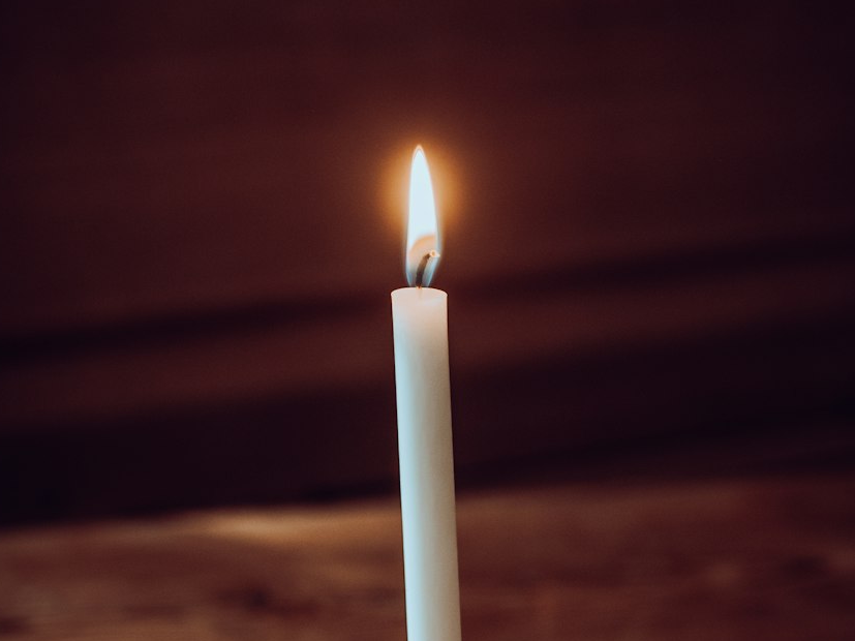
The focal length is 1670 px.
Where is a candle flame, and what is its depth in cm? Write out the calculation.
Pixel: (422, 224)
Opposite edges: (419, 145), (424, 283)
Apparent size = √((424 − 419)² + (283 − 145)²) = 138 px
Actual size ≈ 5.0 cm
Distance from the camera = focal length × actual size ÷ apparent size = 1670 × 5.0 ÷ 138 = 60.5 cm
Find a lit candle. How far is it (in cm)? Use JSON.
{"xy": [425, 452], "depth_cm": 58.5}
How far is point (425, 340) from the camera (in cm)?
57.5
